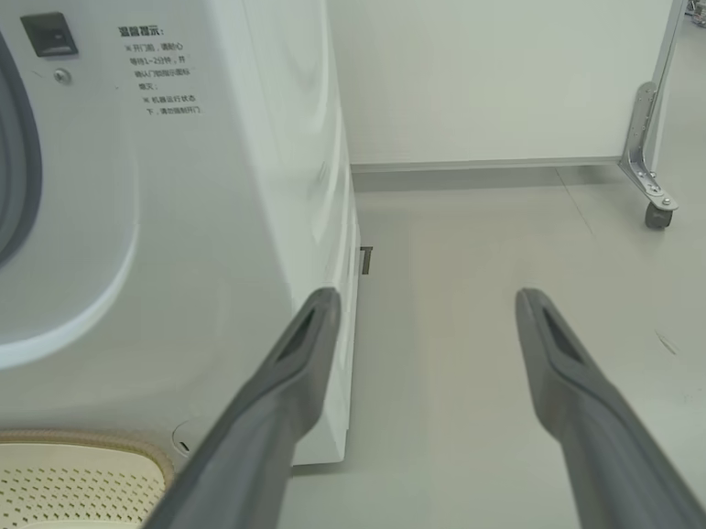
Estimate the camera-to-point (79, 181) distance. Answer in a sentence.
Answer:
The range from the camera to point (79, 181) is 30.2 cm.
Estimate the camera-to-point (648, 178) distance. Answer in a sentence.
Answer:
The range from the camera to point (648, 178) is 83.7 cm.
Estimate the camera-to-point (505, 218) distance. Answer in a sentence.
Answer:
The range from the camera to point (505, 218) is 88.3 cm.
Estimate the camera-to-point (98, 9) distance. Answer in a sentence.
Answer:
The range from the camera to point (98, 9) is 22.2 cm.
